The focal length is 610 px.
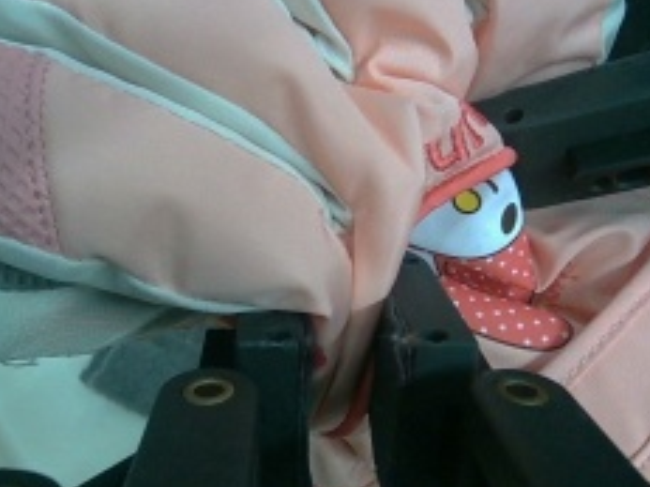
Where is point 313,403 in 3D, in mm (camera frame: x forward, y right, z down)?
(87, -2, 23)

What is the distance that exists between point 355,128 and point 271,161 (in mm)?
12

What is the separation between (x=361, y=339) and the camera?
8.4 centimetres

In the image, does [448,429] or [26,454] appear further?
[26,454]

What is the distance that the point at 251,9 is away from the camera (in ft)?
0.236

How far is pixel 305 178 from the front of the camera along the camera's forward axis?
0.252 feet

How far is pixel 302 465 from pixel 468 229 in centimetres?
4.9

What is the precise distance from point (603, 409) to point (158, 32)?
0.086 m

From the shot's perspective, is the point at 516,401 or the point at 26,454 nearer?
the point at 516,401

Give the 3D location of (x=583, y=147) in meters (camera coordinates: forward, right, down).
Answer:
(0.105, 0.042, -0.016)

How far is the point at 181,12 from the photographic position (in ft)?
0.228

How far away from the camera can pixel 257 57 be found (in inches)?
2.86

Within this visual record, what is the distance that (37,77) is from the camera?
0.214 feet

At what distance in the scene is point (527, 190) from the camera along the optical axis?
112mm

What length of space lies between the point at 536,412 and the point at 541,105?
0.059 meters

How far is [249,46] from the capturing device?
7.2 cm

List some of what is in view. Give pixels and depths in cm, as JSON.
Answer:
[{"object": "glove", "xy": [170, 150], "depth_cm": 6.9}]
